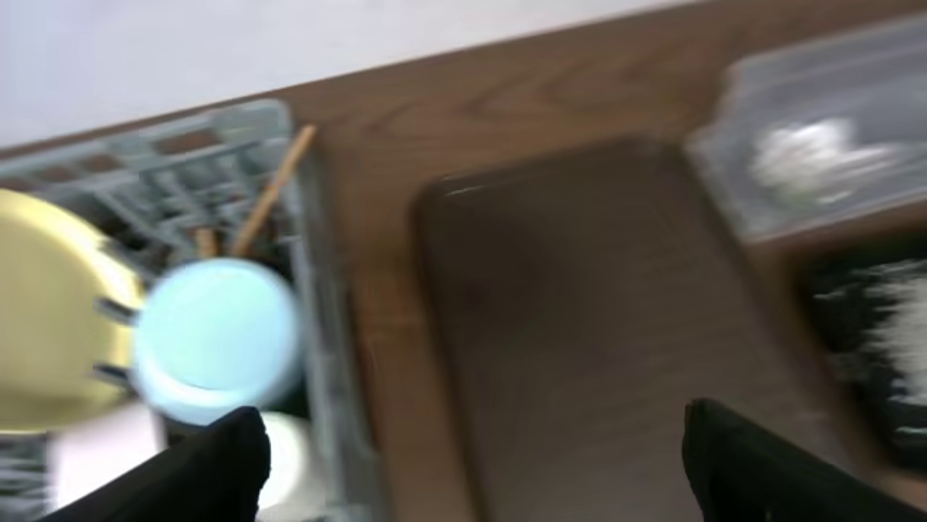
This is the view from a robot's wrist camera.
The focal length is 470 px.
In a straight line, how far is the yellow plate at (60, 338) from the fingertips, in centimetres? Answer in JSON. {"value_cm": 42.0}
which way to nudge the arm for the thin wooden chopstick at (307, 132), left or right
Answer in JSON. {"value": "left"}
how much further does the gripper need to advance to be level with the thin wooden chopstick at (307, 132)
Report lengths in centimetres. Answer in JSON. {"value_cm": 32.0}
